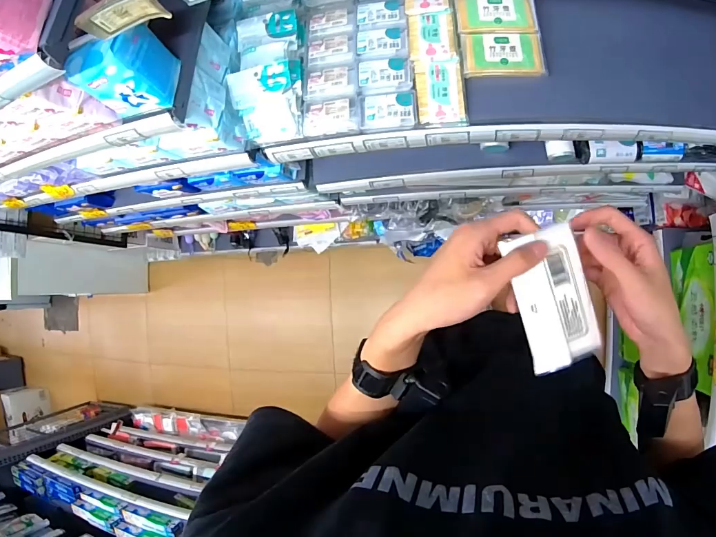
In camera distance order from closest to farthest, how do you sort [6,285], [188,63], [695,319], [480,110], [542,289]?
[542,289]
[188,63]
[480,110]
[695,319]
[6,285]

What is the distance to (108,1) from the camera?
0.245 metres

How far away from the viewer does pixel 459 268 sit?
0.329 m

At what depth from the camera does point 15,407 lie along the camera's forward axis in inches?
69.38

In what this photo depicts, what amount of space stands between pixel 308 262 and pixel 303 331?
0.951ft

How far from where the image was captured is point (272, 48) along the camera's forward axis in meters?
0.569

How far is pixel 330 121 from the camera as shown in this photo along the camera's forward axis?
0.583 m

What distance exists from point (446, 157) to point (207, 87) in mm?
439

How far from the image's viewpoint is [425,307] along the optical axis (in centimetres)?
35.2

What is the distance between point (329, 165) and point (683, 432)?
2.452ft

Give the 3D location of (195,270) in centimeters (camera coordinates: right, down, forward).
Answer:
(-74.2, 0.9, 185.0)

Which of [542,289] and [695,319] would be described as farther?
[695,319]

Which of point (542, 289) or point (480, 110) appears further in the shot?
point (480, 110)

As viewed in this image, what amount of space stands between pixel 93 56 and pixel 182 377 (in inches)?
69.86

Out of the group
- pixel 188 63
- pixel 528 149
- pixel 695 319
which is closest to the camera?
pixel 188 63

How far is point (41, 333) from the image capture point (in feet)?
6.783

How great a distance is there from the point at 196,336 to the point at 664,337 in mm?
1827

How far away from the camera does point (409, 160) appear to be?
2.567 ft

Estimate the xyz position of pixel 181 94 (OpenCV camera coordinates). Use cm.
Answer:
(-22.2, -21.2, 46.4)

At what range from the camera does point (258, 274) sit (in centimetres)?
175.3

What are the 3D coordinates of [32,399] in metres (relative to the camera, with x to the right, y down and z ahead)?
(-1.997, 0.771, 1.930)

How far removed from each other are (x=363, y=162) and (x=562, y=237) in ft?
1.764

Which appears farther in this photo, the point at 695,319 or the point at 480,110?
the point at 695,319
